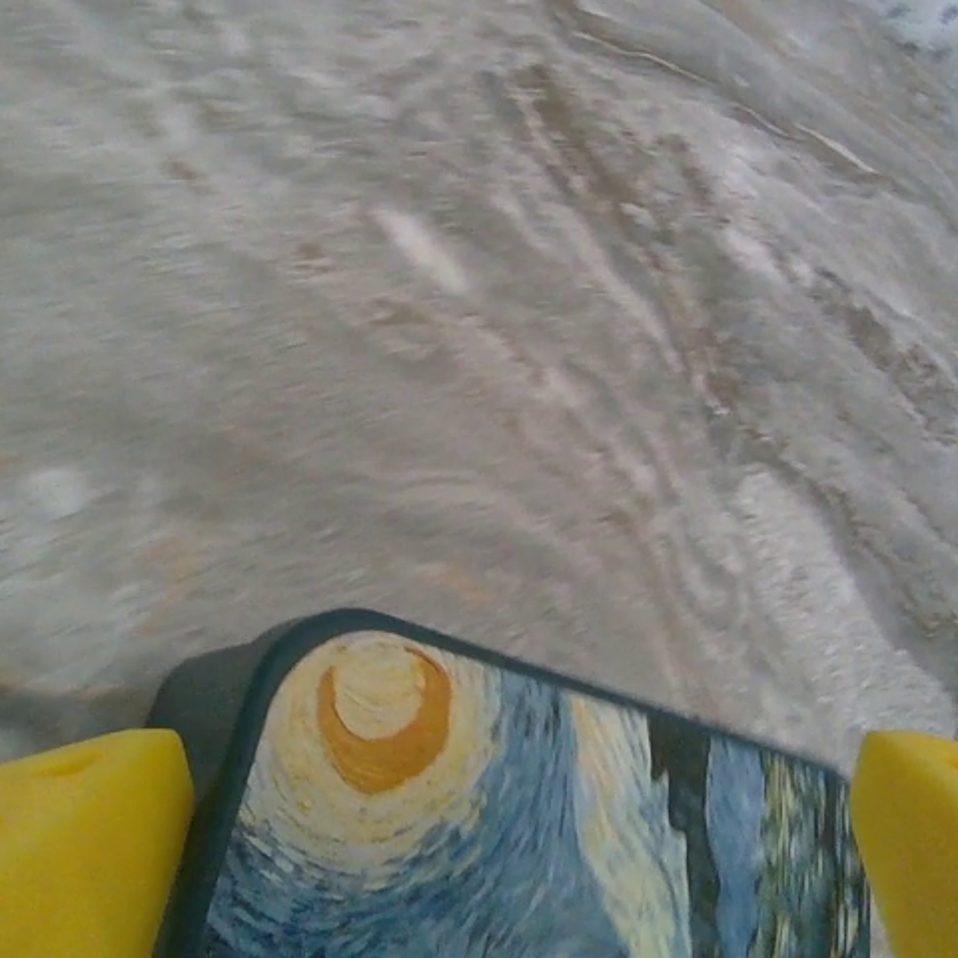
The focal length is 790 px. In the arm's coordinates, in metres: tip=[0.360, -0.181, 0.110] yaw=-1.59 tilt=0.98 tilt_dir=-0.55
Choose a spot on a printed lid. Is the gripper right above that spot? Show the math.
Printed lid: pixel (519, 801)
Going straight down, the gripper lands at: (430, 767)
Gap right in the image: about 0.015 m
Gap up in the image: about -0.005 m
Image right, in the arm's axes = (cos(yaw), sin(yaw)) = (cos(-1.59), sin(-1.59)) = (-0.019, -1.000)
Image up, in the arm's axes = (-sin(yaw), cos(yaw)) = (1.000, -0.019)
Move = gap right * image right + gap up * image up = 0.015 * (-0.019, -1.000) + (-0.005) * (1.000, -0.019) = (-0.005, -0.015) m
New position = tip + move = (0.360, -0.181) + (-0.005, -0.015) = (0.355, -0.196) m
Length of the move = sqrt((-0.005)^2 + (-0.015)^2) = 0.016 m
Lined up (within 0.02 m)? 0.016 < 0.02, so yes
